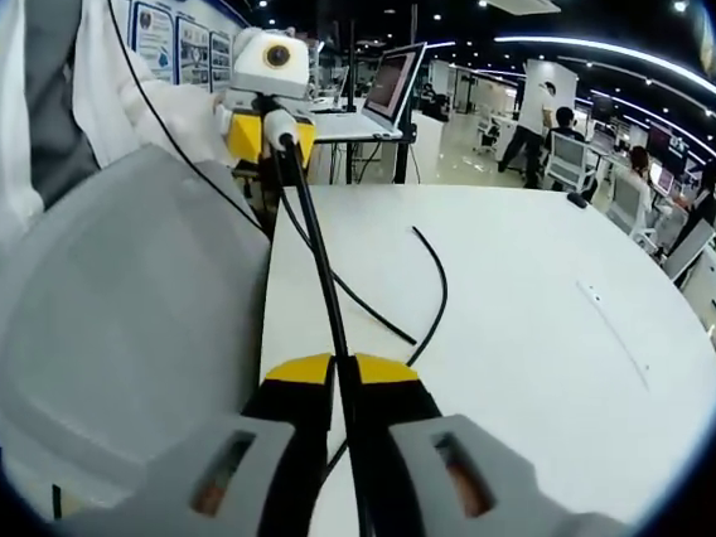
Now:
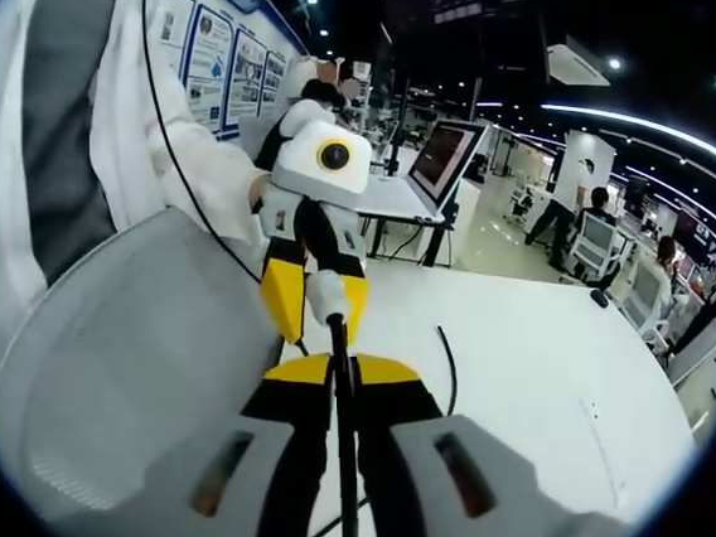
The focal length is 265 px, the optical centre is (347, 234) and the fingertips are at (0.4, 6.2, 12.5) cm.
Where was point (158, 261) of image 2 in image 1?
[141, 187]
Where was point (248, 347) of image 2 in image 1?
[234, 270]
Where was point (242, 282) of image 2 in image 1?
[221, 207]
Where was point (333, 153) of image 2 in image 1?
[276, 53]
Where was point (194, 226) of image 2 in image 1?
[170, 157]
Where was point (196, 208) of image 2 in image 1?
[170, 141]
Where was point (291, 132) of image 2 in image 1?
[240, 49]
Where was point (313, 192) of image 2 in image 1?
[265, 88]
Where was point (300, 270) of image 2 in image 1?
[258, 120]
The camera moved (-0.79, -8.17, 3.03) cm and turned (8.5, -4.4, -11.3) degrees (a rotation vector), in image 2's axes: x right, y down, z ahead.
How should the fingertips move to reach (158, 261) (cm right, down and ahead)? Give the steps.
In image 1: (141, 187)
Lens distortion: too large to triangulate
Estimated depth ≈ 20.5 cm
Right of the camera ≈ -18.0 cm
Down from the camera ≈ 2.6 cm
Offset = (right, down, depth) − fingertips = (-18.0, 2.6, 20.5) − (0.4, 6.2, 12.5) = (-18.4, -3.6, 8.0) cm
Between the fingers? no
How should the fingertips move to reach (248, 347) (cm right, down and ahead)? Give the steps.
In image 1: (234, 270)
Lens distortion: too large to triangulate
Estimated depth ≈ 31.7 cm
Right of the camera ≈ -13.2 cm
Down from the camera ≈ 15.2 cm
Offset = (right, down, depth) − fingertips = (-13.2, 15.2, 31.7) − (0.4, 6.2, 12.5) = (-13.6, 9.0, 19.2) cm
Between the fingers? no
